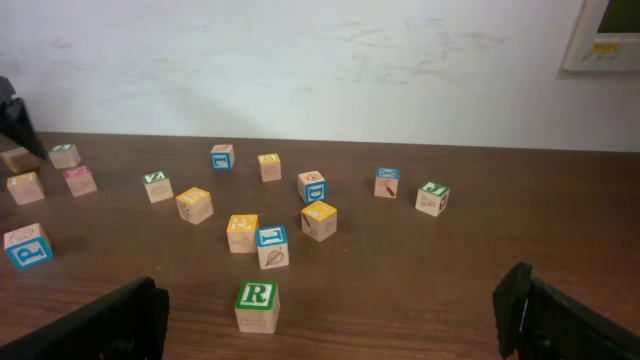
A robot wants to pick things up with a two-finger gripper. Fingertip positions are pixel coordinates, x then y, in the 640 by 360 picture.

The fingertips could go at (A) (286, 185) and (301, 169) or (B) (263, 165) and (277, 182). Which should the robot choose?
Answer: B

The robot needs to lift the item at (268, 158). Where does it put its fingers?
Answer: [[244, 176], [295, 171]]

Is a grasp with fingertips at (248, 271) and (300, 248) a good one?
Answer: Yes

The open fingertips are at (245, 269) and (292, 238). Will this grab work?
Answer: Yes

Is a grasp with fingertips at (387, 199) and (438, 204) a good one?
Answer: No

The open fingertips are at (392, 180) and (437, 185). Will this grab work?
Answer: No

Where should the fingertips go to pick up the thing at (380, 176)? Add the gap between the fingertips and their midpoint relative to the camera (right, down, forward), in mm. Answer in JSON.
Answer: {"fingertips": [[363, 185], [409, 191]], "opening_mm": 64, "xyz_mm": [98, 13, 461]}

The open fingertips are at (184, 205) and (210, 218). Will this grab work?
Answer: Yes

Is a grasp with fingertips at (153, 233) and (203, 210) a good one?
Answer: No

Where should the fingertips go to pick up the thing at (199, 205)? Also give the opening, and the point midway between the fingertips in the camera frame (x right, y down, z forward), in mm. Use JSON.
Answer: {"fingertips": [[161, 216], [231, 206]], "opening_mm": 86, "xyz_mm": [-154, 41, 415]}

